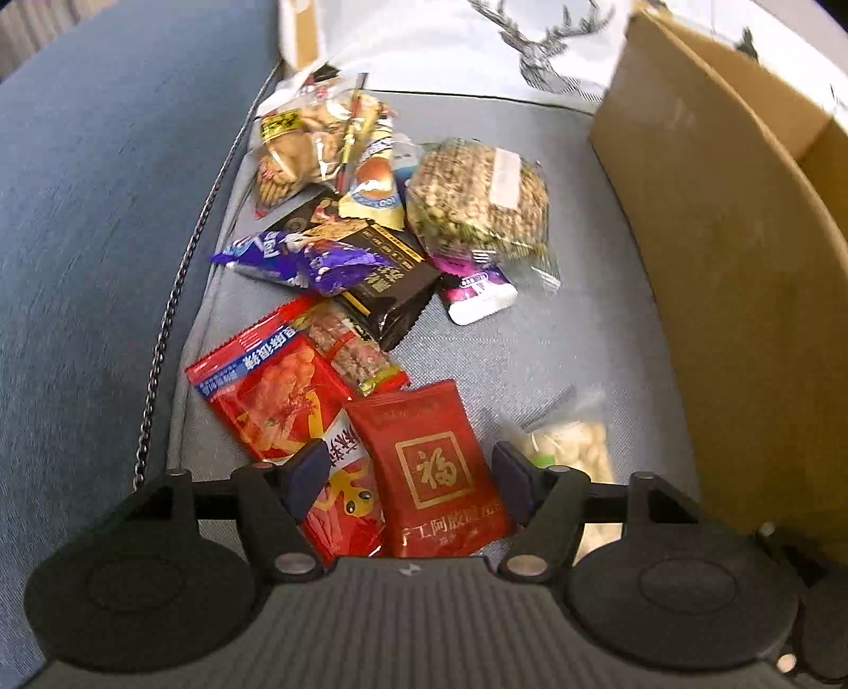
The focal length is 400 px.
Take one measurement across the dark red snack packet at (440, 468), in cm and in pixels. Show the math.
True span: about 4.4 cm
Edge pixels: (379, 486), (483, 456)
Span in the image = sqrt((483 - 379)^2 + (486 - 456)^2) = 108 px
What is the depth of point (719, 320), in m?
0.150
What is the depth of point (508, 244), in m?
0.191
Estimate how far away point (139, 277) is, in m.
0.144
